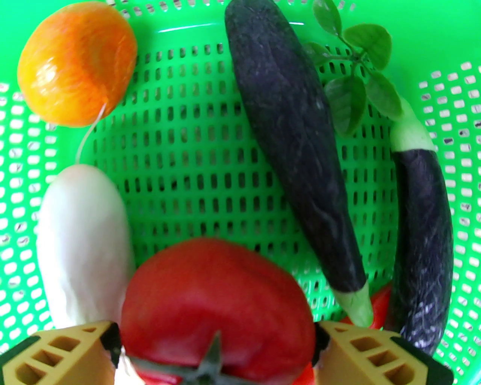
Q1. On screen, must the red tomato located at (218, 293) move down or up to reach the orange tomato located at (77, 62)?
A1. up

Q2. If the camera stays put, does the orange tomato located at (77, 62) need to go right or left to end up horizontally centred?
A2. right

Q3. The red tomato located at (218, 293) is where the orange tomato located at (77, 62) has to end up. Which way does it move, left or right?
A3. right

